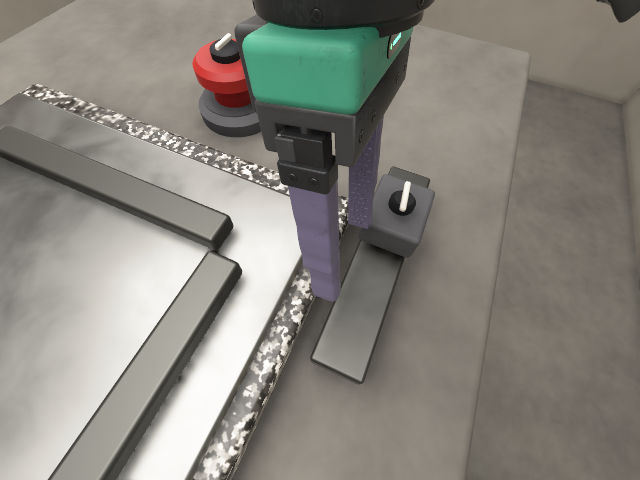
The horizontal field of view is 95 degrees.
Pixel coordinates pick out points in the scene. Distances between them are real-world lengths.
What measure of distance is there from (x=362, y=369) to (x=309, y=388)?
5.0cm

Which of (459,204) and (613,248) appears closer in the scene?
(459,204)

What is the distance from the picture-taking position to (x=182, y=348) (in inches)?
7.86

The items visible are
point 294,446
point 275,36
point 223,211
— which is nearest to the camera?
point 275,36

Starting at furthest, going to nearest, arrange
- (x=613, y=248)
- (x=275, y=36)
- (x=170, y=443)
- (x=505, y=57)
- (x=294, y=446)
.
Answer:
(x=613, y=248) > (x=505, y=57) > (x=294, y=446) > (x=170, y=443) > (x=275, y=36)

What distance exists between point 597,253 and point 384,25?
1584 mm

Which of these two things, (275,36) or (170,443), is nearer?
(275,36)

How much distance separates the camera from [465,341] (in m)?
0.264

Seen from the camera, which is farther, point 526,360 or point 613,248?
point 613,248

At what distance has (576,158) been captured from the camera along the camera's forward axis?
1458 millimetres

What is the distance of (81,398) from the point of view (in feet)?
0.659

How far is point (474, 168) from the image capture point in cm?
36.2

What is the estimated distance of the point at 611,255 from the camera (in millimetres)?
1202

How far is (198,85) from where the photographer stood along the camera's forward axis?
0.422 meters

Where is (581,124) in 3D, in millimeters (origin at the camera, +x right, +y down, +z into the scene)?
(1405, -621, 1579)

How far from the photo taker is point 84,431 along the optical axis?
0.176 meters

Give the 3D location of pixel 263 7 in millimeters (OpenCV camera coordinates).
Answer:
(-18, -74, 93)

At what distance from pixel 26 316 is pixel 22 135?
184 millimetres

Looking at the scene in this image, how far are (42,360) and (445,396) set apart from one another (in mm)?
307

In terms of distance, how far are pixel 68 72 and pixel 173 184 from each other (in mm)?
321

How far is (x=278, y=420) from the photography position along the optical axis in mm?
230

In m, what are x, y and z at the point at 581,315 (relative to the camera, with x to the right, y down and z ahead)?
(0.960, 0.277, 1.079)
